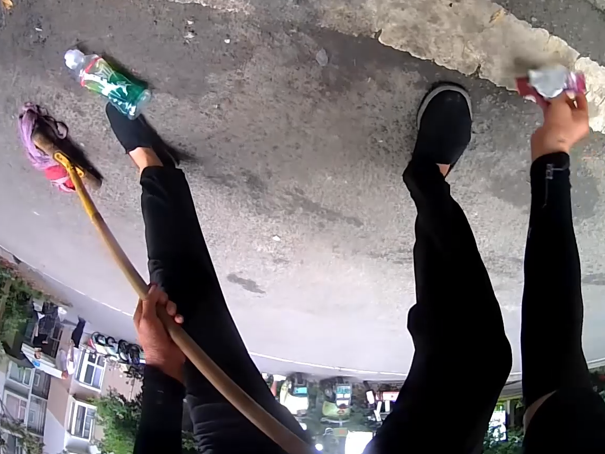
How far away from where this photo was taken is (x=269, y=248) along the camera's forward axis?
113.0 centimetres

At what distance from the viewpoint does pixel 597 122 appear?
0.421 meters

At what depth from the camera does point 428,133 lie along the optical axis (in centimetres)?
50.0

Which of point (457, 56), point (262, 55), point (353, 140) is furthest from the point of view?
point (353, 140)

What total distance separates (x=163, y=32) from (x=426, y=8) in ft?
1.504

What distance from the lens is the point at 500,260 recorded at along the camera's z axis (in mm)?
944

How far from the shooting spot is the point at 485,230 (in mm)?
816

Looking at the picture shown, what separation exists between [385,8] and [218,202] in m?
0.703

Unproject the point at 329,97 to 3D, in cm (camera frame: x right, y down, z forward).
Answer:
(4.4, -23.4, 55.2)

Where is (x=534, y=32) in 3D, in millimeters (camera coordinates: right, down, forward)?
(347, -300, 335)

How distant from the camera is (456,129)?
0.490 meters

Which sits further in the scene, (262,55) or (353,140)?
(353,140)

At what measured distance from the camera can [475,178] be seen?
0.647 m

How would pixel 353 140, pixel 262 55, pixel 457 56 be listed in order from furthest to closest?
pixel 353 140
pixel 262 55
pixel 457 56

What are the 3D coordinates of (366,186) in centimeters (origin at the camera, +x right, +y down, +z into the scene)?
(14.9, -9.5, 74.8)

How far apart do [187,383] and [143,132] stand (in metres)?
0.543

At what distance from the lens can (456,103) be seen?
457mm

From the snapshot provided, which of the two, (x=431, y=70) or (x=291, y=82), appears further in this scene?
(x=291, y=82)

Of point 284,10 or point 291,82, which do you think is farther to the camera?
point 291,82

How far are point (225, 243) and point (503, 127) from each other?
0.971m

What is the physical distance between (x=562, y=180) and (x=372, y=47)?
1.137 ft

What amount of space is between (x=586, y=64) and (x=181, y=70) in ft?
2.487

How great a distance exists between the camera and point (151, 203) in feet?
2.087
